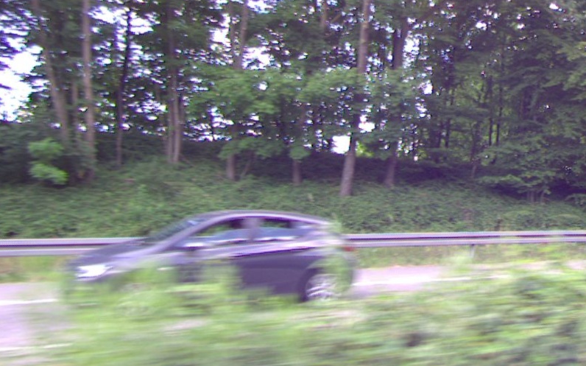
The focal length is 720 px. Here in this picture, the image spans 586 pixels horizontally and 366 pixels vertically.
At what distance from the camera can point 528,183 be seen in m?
23.9

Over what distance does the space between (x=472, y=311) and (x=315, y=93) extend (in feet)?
56.4

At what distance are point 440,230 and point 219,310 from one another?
345 inches

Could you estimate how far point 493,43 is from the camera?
86.3 feet

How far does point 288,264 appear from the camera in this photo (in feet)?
36.6

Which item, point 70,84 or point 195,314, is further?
point 70,84

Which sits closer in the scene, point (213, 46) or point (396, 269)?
point (396, 269)

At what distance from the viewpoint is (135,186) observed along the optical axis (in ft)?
61.6

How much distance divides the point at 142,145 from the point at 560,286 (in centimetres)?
2011

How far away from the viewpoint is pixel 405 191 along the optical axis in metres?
22.2

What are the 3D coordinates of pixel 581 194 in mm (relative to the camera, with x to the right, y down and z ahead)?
(10251, 412, 24495)

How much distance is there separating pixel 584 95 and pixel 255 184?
36.8 ft

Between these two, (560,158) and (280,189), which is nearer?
(280,189)

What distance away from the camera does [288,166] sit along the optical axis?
23.1 meters

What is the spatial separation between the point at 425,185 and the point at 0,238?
487 inches

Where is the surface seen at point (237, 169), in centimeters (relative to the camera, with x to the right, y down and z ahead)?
(-148, -38, 2176)

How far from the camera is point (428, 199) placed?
73.2 feet

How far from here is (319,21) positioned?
22.2m

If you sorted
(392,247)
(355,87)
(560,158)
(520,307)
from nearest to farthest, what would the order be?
(520,307) → (392,247) → (355,87) → (560,158)

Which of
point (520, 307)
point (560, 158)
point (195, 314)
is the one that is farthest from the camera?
point (560, 158)

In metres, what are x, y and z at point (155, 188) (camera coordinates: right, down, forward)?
(-3.45, 0.13, 20.19)

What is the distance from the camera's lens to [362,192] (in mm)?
21569

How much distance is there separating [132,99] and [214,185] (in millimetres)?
11995
